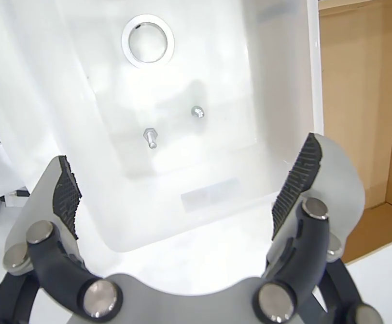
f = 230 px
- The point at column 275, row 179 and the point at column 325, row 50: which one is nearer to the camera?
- The point at column 275, row 179.
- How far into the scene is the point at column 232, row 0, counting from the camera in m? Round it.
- 0.21m.
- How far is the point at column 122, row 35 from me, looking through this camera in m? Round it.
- 0.20m.
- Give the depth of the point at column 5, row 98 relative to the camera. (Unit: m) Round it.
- 0.21m.
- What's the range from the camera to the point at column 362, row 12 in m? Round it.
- 0.25m.
